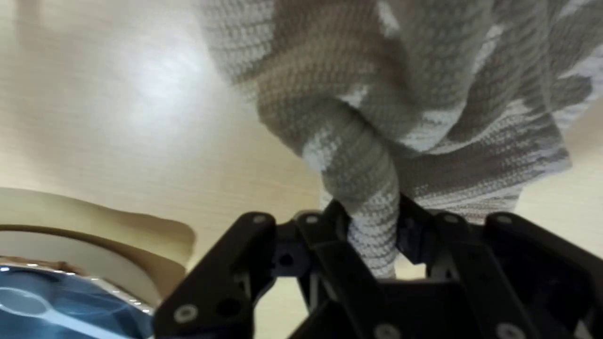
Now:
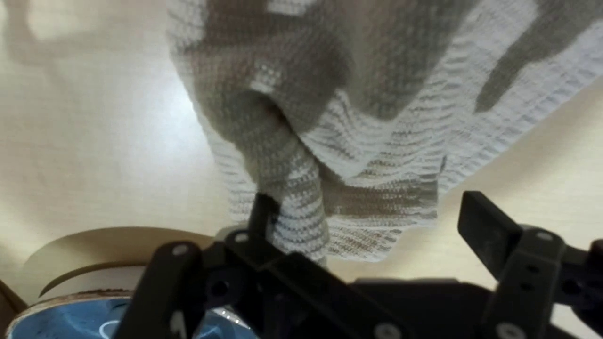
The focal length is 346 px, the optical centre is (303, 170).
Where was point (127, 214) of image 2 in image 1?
[15, 177]
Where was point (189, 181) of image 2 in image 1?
[81, 148]
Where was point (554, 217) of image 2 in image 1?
hidden
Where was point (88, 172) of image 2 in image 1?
out of view
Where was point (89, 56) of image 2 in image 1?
out of view
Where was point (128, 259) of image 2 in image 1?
[26, 226]
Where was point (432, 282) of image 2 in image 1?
on the gripper
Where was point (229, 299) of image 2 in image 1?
on the gripper
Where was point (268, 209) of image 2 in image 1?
on the gripper
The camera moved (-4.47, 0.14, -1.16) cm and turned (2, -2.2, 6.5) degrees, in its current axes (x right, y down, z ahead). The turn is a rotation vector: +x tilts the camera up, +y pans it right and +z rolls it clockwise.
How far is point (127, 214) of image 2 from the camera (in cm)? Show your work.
Same point in image 1: (15, 177)
Lens distortion: small
Corrected for the turn = (15, 177) rotated by (-2, 2.2, -6.5) degrees = (39, 220)
Parallax in x = 39 - 127 = -88 px
Pixels from centre = 39 - 303 = -264 px
Depth = (focal length * move right - pixels from centre * move ahead) / parallax = (346 * (-4.47) - (-264) * (-1.16)) / (-88) = (-1546.62 - 306.24) / (-88) = -1852.86 / (-88) = 21.1 cm
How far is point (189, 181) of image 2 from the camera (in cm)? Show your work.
Same point in image 1: (81, 148)
Lens distortion: small
Corrected for the turn = (81, 148) rotated by (-2, 2.2, -6.5) degrees = (99, 184)
Parallax in x = 99 - 189 = -90 px
Pixels from centre = 99 - 303 = -204 px
Depth = (focal length * move right - pixels from centre * move ahead) / parallax = (346 * (-4.47) - (-204) * (-1.16)) / (-90) = (-1546.62 - 236.64) / (-90) = -1783.26 / (-90) = 19.8 cm
